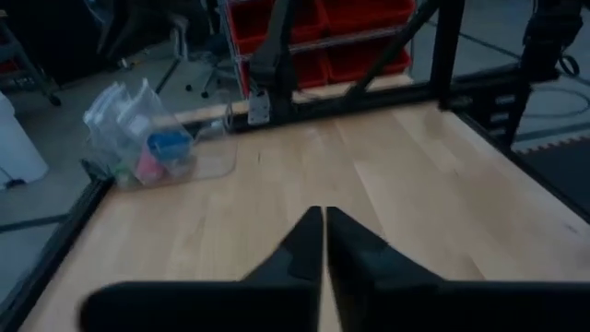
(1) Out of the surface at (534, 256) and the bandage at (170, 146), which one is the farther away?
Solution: the bandage at (170, 146)
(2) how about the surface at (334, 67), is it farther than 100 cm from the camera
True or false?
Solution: true
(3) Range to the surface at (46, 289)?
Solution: 40.5 cm
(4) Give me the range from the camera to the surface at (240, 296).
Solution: 3.5 cm
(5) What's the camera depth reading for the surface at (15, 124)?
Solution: 204.4 cm
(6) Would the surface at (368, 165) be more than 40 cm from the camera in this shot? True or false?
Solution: true
